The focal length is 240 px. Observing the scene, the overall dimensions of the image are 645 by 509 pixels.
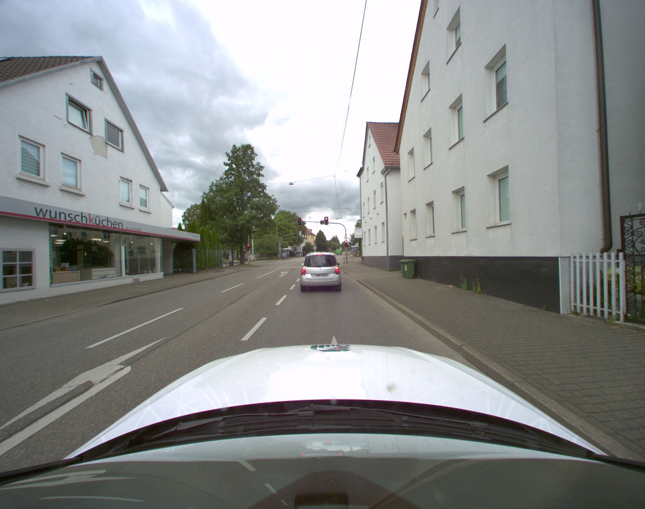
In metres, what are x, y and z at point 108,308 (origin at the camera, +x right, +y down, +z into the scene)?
(-7.17, 1.80, 7.92)

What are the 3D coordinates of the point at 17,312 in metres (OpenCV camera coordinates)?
(-9.36, 1.77, 7.30)

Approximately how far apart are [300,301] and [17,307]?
9.23m

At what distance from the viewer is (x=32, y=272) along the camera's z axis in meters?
9.15

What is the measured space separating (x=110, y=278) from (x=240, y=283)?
6.50 metres

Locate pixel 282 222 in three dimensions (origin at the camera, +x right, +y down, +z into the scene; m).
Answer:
(-13.70, -9.29, 73.35)

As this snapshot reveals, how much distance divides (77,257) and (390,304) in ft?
67.8

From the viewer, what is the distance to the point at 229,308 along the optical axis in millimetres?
6857

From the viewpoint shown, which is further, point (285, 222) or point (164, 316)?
point (285, 222)

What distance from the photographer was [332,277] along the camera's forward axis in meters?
9.22

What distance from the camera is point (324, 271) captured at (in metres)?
9.26

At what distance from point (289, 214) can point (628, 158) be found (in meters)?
75.6

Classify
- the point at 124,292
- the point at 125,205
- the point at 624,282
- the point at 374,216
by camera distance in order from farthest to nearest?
the point at 374,216
the point at 125,205
the point at 124,292
the point at 624,282

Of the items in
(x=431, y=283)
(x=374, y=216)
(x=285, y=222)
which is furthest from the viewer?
(x=285, y=222)

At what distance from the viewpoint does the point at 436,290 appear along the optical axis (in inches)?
318

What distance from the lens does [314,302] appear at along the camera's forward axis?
24.6 feet

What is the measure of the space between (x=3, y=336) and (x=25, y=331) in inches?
12.8

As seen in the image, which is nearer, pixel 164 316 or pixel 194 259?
pixel 164 316

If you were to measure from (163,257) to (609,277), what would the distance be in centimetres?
2557

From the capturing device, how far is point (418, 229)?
11.6 meters

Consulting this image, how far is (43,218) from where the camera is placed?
356 inches

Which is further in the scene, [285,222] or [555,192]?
[285,222]

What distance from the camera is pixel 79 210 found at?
11.0 meters
